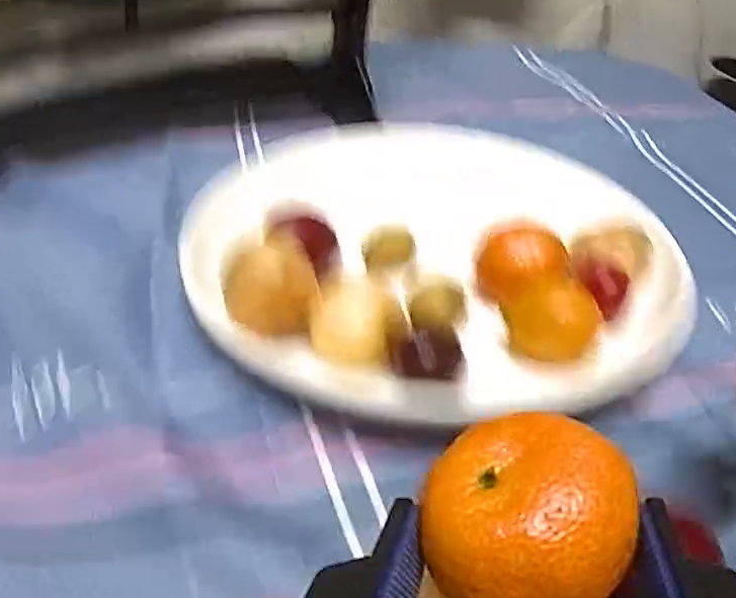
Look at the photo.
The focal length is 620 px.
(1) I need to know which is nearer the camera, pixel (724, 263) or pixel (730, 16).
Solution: pixel (724, 263)
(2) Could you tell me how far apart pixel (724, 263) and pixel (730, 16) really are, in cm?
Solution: 123.1
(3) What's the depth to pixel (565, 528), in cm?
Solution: 10.2
